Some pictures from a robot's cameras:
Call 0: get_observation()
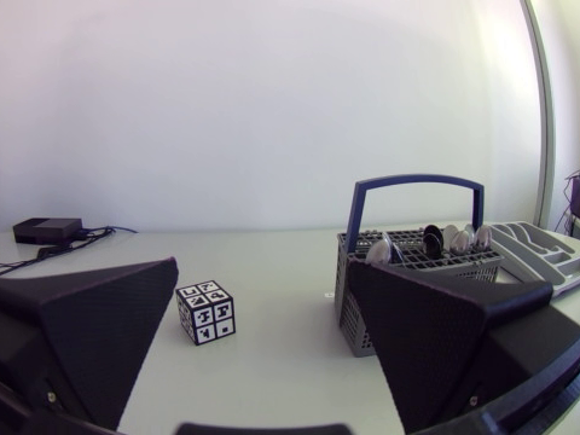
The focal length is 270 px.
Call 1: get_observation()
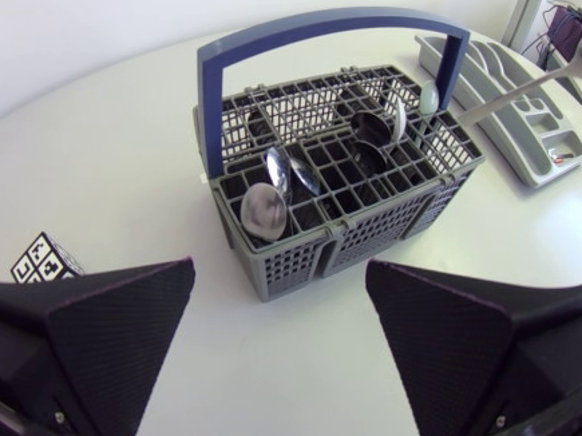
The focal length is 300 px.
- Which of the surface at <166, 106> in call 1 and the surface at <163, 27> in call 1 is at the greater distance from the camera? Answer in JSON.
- {"answer": "surface at <163, 27> in call 1"}
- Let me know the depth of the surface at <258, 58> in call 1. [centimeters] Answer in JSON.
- {"answer_cm": 48.1}
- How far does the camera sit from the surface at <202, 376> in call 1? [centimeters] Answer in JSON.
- {"answer_cm": 23.6}
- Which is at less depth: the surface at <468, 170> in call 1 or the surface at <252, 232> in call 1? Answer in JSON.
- {"answer": "surface at <252, 232> in call 1"}
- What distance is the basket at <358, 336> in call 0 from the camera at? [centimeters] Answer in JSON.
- {"answer_cm": 30.2}
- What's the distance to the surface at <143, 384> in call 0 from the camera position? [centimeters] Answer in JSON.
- {"answer_cm": 23.3}
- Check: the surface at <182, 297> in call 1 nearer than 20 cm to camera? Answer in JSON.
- {"answer": true}
